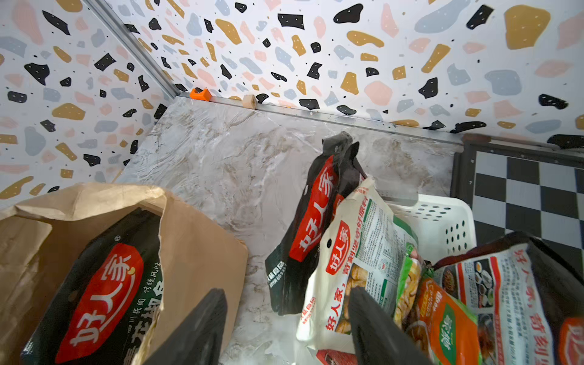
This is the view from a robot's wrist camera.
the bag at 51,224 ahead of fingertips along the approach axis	9.8 centimetres.
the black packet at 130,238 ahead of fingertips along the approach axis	12.8 centimetres.
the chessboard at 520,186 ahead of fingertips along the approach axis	22.0 centimetres.
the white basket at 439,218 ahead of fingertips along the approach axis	21.2 centimetres.
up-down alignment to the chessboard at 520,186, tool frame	Down by 6.0 centimetres.
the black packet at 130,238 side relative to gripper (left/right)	Left.
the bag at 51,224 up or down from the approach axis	Down.
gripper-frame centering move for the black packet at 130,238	Left by 19.1 centimetres, down by 8.0 centimetres.
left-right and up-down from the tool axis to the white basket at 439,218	Right by 24.4 centimetres, down by 11.1 centimetres.
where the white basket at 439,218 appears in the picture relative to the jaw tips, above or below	Above.
